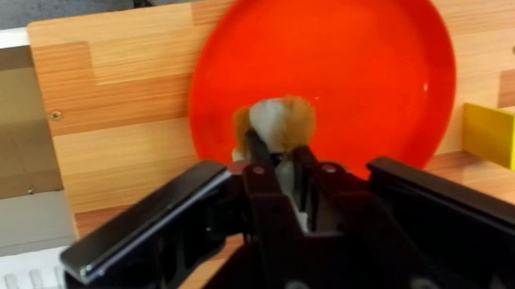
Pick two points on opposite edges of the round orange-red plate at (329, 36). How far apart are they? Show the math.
Physical size ≈ 16.7 cm
Opposite edges: (202, 51), (455, 78)
Size in the image = √((455 − 202)² + (78 − 51)²) = 254 px
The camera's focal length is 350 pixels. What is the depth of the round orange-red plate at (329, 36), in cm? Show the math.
Depth = focal length × physical size ÷ size in the image = 350 × 16.7 ÷ 254 = 23.0 cm
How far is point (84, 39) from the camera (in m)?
0.23
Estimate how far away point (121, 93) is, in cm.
24.2
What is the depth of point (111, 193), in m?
0.26
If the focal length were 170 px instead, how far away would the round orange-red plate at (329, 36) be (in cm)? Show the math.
Depth = focal length × physical size ÷ size in the image = 170 × 16.7 ÷ 254 = 11.2 cm
